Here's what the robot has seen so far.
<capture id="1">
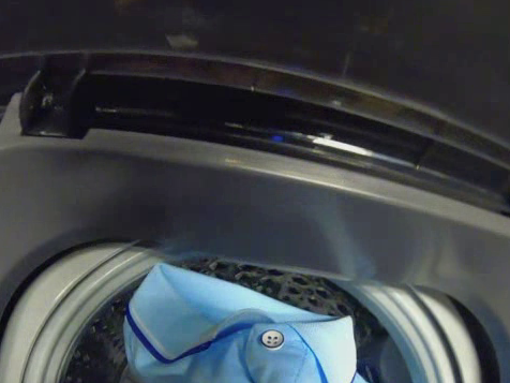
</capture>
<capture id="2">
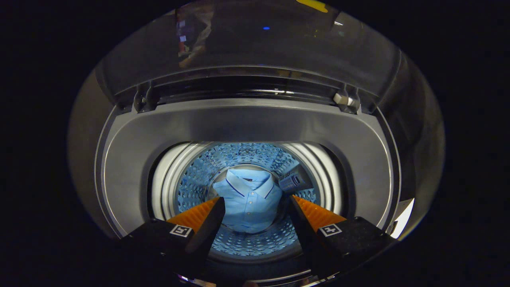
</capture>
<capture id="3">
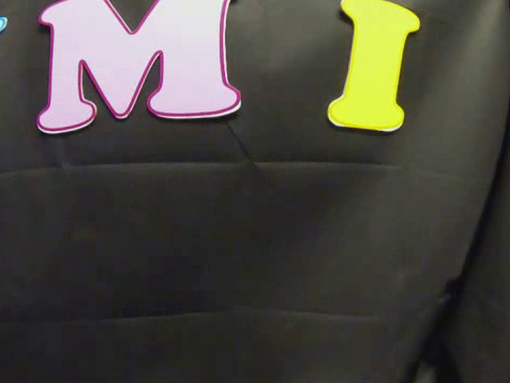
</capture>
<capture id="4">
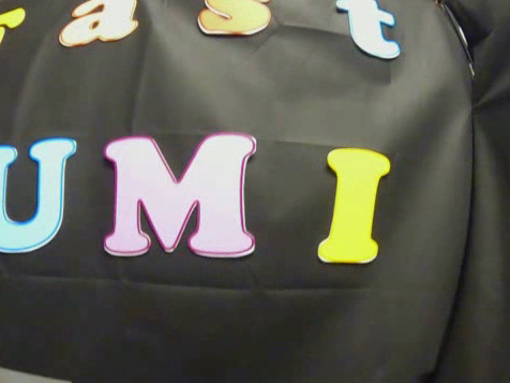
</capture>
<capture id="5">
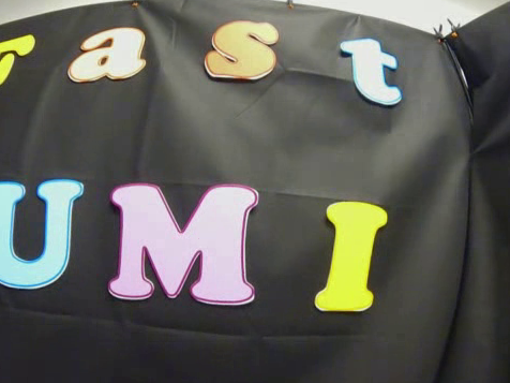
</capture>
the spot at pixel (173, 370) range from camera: 72.2 cm
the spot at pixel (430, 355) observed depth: 76.0 cm
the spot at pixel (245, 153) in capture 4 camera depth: 81.1 cm
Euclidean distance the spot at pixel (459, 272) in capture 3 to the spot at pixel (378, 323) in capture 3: 24.2 cm
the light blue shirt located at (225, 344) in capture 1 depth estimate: 14.1 cm
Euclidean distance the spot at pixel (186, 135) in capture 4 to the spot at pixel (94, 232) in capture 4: 33.4 cm
